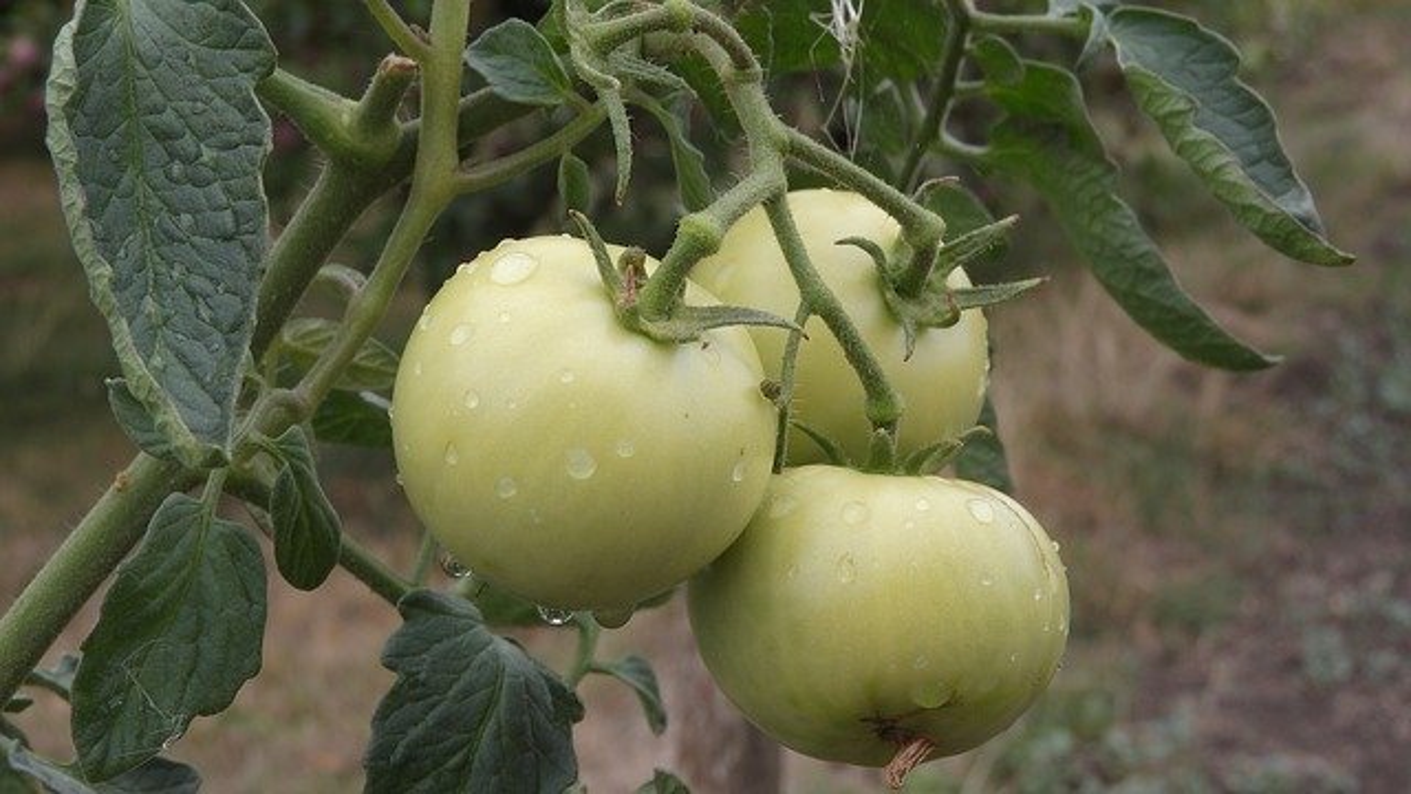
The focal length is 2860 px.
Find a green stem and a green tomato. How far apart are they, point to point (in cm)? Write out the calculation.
Green stem: at (836, 320), depth: about 51.3 cm
Green tomato: at (574, 431), depth: about 48.1 cm
Offset in the image plane: about 5.0 cm
Depth offset = 51.3 - 48.1 = 3.2 cm
Distance = sqrt(offset in the image plane^2 + depth offset^2) = sqrt(5.0^2 + 3.2^2) = 5.9 cm
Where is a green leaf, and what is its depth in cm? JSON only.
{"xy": [1101, 215], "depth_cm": 64.7}
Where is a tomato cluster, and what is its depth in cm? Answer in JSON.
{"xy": [704, 495], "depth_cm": 49.3}
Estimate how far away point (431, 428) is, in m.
0.49
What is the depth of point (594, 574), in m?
0.50
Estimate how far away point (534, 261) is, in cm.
50.4
